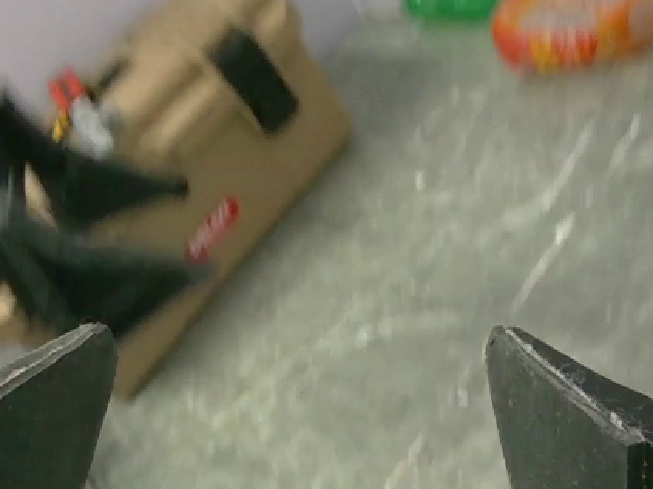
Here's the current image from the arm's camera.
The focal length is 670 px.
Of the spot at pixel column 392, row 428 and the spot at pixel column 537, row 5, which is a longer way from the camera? spot at pixel column 537, row 5
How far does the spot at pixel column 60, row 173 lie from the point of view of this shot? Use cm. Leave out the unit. 39.8
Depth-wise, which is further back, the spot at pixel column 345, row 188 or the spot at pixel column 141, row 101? spot at pixel column 345, row 188
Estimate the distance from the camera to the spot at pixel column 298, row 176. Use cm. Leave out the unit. 76.3
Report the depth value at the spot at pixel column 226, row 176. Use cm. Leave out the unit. 70.0
